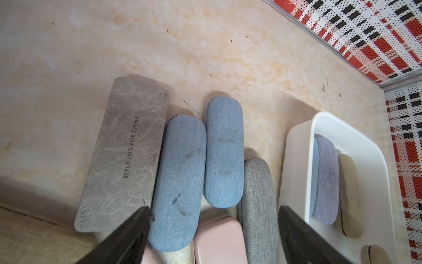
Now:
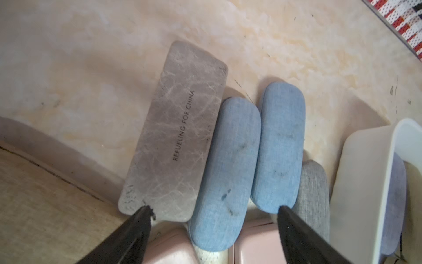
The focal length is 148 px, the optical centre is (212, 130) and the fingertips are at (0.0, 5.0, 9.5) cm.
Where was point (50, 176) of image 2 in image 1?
[5, 211]
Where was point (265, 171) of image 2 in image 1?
[212, 173]
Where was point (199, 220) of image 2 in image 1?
[154, 226]
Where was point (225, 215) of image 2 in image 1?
[177, 217]
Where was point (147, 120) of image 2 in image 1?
[96, 147]
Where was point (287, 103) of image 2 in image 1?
[225, 113]
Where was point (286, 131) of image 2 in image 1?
[227, 137]
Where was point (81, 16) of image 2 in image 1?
[29, 65]
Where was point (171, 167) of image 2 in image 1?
[123, 183]
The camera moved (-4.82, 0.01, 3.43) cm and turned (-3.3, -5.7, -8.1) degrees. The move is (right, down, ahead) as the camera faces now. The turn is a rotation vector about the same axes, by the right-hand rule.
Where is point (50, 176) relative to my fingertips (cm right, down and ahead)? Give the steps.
Same point in image 1: (5, 211)
Lens distortion: small
With the camera's turn undone = (5, 211) rotated by (3.3, 5.7, 8.1) degrees = (40, 167)
Disparity in x = 40 - 50 = -10 px
Pixels from centre = 40 - 212 = -172 px
Depth = (focal length * move right - pixels from centre * move ahead) / disparity = (148 * (-4.82) - (-172) * 3.43) / (-10) = (-713.36 - (-589.96)) / (-10) = -123.4 / (-10) = 12.3 cm
Right of the camera ~ -13.5 cm
Down from the camera ~ 3.6 cm
From the fingertips = (right, down, depth) - fingertips = (-13.5, 3.6, 12.3) - (0.0, 5.0, 9.5) = (-13.5, -1.4, 2.8) cm
Between the fingers? no
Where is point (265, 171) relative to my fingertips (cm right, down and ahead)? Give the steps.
Same point in image 1: (212, 173)
Lens distortion: small
With the camera's turn undone = (212, 173) rotated by (3.3, 5.7, 8.1) degrees = (221, 165)
Disparity in x = 221 - 265 = -44 px
Pixels from centre = 221 - 212 = 9 px
Depth = (focal length * move right - pixels from centre * move ahead) / disparity = (148 * (-4.82) - 9 * 3.43) / (-44) = (-713.36 - 30.87) / (-44) = -744.23 / (-44) = 16.9 cm
Right of the camera ~ 6.1 cm
Down from the camera ~ 4.4 cm
From the fingertips = (right, down, depth) - fingertips = (6.1, 4.4, 16.9) - (0.0, 5.0, 9.5) = (6.1, -0.6, 7.4) cm
Between the fingers? no
